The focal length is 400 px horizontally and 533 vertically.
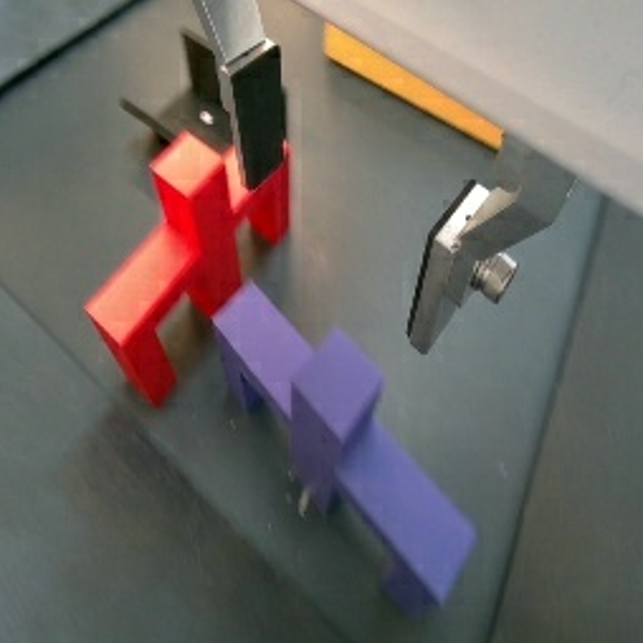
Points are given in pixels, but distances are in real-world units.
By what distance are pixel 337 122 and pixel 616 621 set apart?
0.358 m

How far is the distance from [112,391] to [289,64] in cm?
32.2

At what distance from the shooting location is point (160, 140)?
379 mm

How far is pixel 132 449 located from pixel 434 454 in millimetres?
193

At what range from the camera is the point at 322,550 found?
240mm

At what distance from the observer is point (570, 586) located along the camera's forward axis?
0.209 m

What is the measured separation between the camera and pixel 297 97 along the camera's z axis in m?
0.416

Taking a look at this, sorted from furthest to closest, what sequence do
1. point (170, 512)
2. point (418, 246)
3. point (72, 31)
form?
point (72, 31)
point (418, 246)
point (170, 512)

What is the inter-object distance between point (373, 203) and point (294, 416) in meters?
0.210

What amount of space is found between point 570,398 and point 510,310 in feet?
0.230

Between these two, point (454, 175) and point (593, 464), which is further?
point (454, 175)

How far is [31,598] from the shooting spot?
0.516 ft

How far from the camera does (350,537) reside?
0.243m

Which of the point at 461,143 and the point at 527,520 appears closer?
the point at 527,520

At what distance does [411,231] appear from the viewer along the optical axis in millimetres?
348

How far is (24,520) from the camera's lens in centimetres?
17.7

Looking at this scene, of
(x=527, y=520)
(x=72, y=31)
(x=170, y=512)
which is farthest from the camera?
(x=72, y=31)

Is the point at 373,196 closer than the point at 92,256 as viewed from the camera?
No

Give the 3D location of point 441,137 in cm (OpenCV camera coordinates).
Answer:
(12.2, -14.0, 40.1)

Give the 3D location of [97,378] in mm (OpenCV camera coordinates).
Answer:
(-160, 30, 277)

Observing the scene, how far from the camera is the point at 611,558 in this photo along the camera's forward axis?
20.5 cm

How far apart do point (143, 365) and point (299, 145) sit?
227mm

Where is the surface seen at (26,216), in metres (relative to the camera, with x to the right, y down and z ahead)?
(-0.254, -0.068, 0.333)
